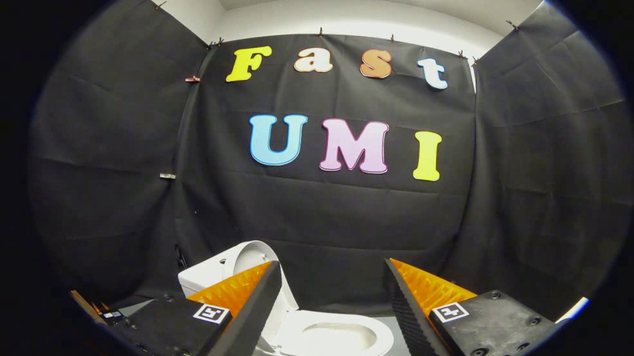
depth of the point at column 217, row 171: 1.066 m.
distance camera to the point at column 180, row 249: 1.065 m.
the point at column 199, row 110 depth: 1.146 m.
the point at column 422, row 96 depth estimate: 1.034 m.
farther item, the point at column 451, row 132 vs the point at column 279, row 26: The point at column 279, row 26.
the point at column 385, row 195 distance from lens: 0.985 m.
